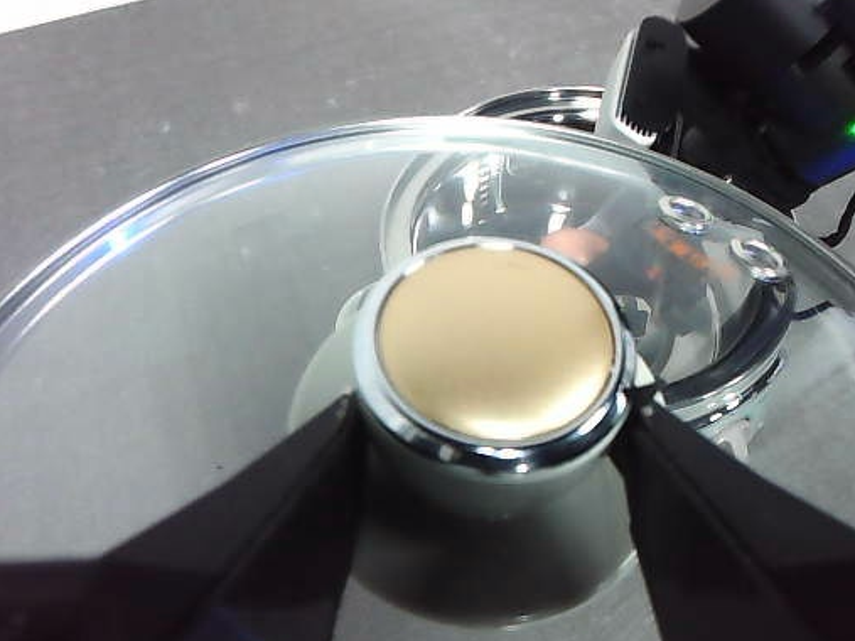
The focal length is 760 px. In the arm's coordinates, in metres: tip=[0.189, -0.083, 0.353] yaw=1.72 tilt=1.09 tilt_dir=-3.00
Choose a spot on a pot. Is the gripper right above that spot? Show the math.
Pot: at (616, 258)
Where the gripper would land: (492, 412)
Offset right in the image ~ 0.035 m
Offset up in the image ~ 0.075 m
Image right, in the arm's axes = (cos(yaw), sin(yaw)) = (cos(1.72), sin(1.72)) = (-0.149, 0.989)
Image up, in the arm's axes = (-sin(yaw), cos(yaw)) = (-0.989, -0.149)
Move = offset right * image right + offset up * image up = 0.035 * (-0.149, 0.989) + 0.075 * (-0.989, -0.149) = (-0.079, 0.023) m
Goal = tip + move = (0.189, -0.083) + (-0.079, 0.023) = (0.110, -0.060) m
Distance to move = sqrt((-0.079)**2 + 0.023**2) = 0.082 m
Lined up (within 0.02 m)? 0.082 >= 0.02, so no
